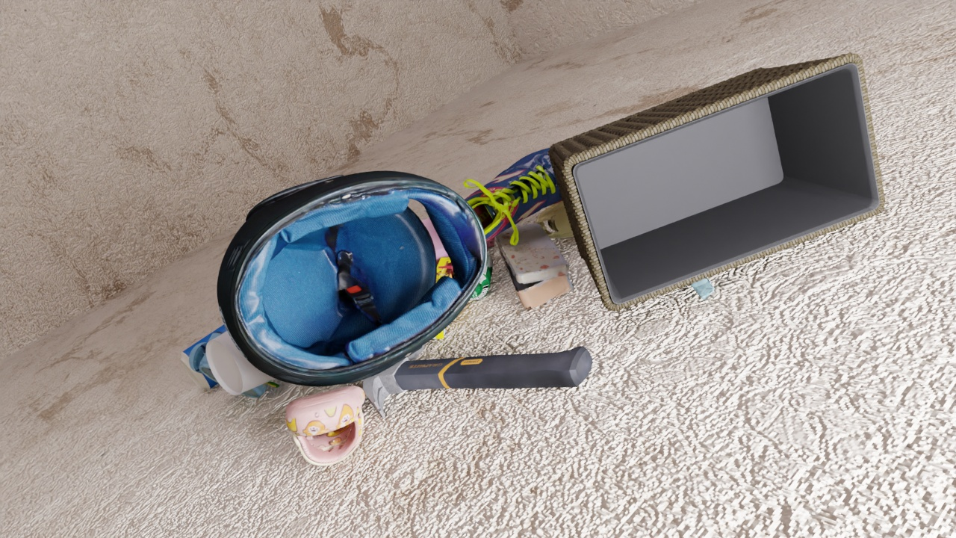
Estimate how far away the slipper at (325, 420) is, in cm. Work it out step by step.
Opposite edges: (326, 390), (326, 465)
Actual span across the line of sight ≈ 8.4 cm
Span in pixels = 465 - 390 = 75 px
Focal length ≈ 690 px
Depth = focal length * actual span / span in pixels = 690 * 8.4 / 75 = 77.3 cm
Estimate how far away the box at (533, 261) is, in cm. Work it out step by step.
Opposite edges: (520, 226), (551, 299)
Actual span across the line of sight ≈ 11.5 cm
Span in pixels = sqrt((551 - 520)^2 + (299 - 226)^2) = 79 px
Depth = focal length * actual span / span in pixels = 690 * 11.5 / 79 = 100.4 cm
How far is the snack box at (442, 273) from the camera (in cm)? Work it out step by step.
Opposite edges: (445, 255), (442, 339)
Actual span across the line of sight ≈ 12.2 cm
Span in pixels = sqrt((445 - 442)^2 + (339 - 255)^2) = 84 px
Depth = focal length * actual span / span in pixels = 690 * 12.2 / 84 = 100.2 cm
